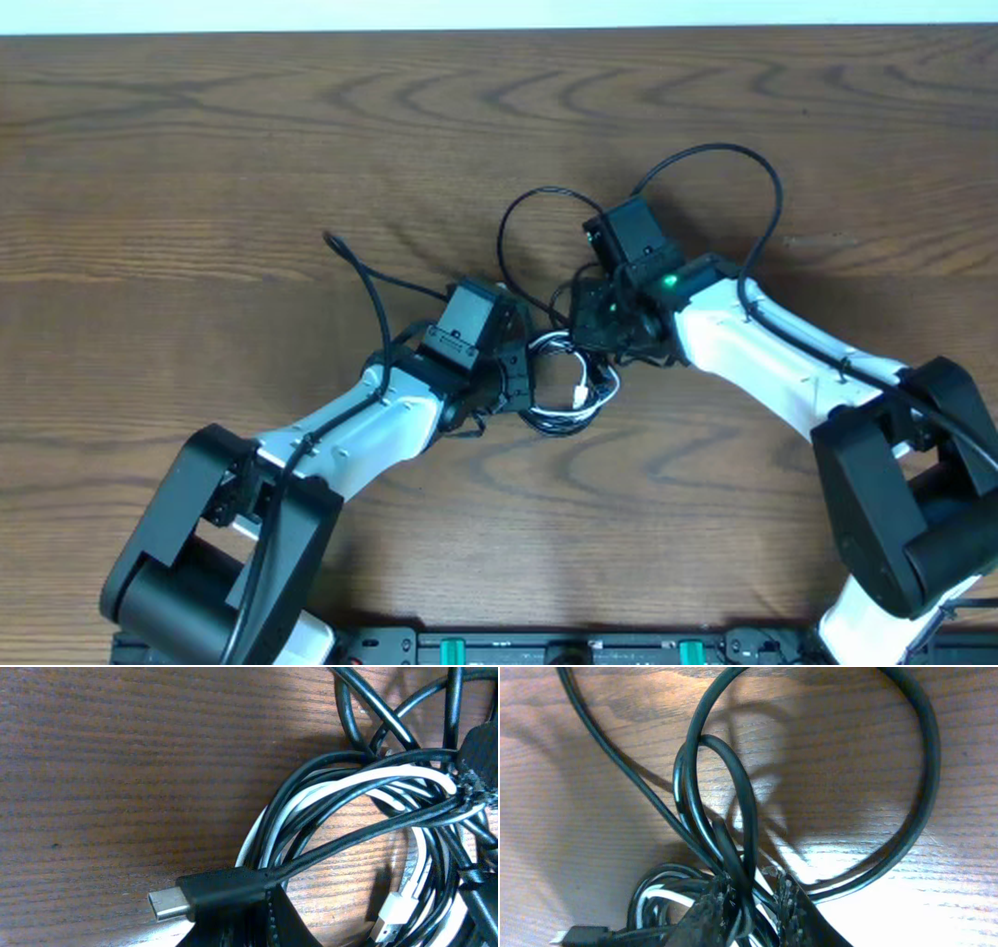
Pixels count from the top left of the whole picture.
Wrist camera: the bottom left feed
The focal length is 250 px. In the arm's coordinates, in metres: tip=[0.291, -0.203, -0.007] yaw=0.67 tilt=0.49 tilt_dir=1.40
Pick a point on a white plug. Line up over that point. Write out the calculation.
White plug: pixel (393, 915)
Spot straight below the gripper: (242, 890)
Gap right in the picture ~ 0.071 m
Gap up in the picture ~ -0.019 m
Picture right, in the arm's axes = (cos(yaw), sin(yaw)) = (cos(0.67), sin(0.67)) = (0.784, 0.621)
Picture up, in the arm's axes = (-sin(yaw), cos(yaw)) = (-0.621, 0.784)
Move = gap right * picture right + gap up * picture up = 0.071 * (0.784, 0.621) + (-0.019) * (-0.621, 0.784) = (0.067, 0.029) m
Goal = tip + move = (0.291, -0.203) + (0.067, 0.029) = (0.358, -0.174) m
Length of the move = sqrt(0.067**2 + 0.029**2) = 0.073 m
Lined up before moving (within 0.02 m)? 0.073 >= 0.02, so no
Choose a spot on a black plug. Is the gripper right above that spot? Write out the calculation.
Black plug: pixel (198, 893)
Spot straight below the gripper: (242, 890)
Gap right in the picture ~ -0.022 m
Gap up in the picture ~ 0.015 m
Picture right, in the arm's axes = (cos(yaw), sin(yaw)) = (cos(0.67), sin(0.67)) = (0.784, 0.621)
Picture up, in the arm's axes = (-sin(yaw), cos(yaw)) = (-0.621, 0.784)
Move = gap right * picture right + gap up * picture up = -0.022 * (0.784, 0.621) + 0.015 * (-0.621, 0.784) = (-0.027, -0.002) m
Goal = tip + move = (0.291, -0.203) + (-0.027, -0.002) = (0.264, -0.205) m
Length of the move = sqrt((-0.027)**2 + (-0.002)**2) = 0.027 m
Lined up (within 0.02 m)? 0.027 >= 0.02, so no
